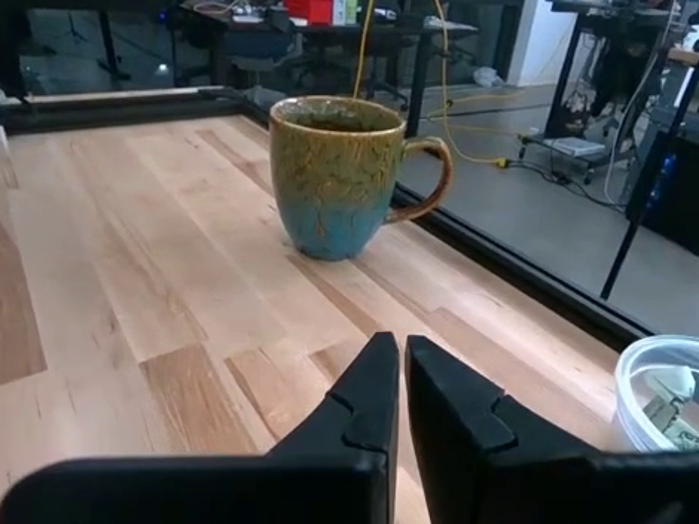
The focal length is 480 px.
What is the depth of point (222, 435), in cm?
24.8
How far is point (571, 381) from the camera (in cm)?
30.6
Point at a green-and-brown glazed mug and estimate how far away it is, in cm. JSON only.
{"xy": [341, 146], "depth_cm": 33.1}
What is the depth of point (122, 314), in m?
0.320
